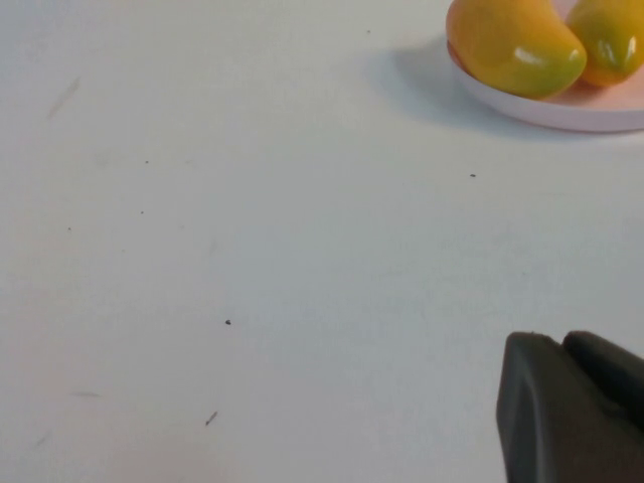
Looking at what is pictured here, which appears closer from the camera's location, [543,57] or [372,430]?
[372,430]

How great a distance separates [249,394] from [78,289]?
101 millimetres

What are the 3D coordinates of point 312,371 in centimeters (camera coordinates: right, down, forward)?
(-0.2, 4.6, 22.8)

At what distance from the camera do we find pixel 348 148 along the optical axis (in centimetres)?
33.3

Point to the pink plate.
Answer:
(562,110)

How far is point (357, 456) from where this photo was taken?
202 mm

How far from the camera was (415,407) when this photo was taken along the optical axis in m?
0.21

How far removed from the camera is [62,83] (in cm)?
41.9

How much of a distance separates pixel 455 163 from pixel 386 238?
6.6 centimetres

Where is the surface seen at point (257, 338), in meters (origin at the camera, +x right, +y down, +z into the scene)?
(-0.024, 0.036, 0.242)

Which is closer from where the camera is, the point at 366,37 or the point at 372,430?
the point at 372,430

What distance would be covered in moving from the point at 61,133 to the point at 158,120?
5.8cm

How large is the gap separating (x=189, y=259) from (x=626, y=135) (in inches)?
9.33

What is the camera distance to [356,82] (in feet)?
1.27

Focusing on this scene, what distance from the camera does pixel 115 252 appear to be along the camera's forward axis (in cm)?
28.8

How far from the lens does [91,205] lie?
1.034 feet

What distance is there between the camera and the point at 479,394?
0.21 m

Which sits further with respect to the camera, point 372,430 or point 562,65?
point 562,65
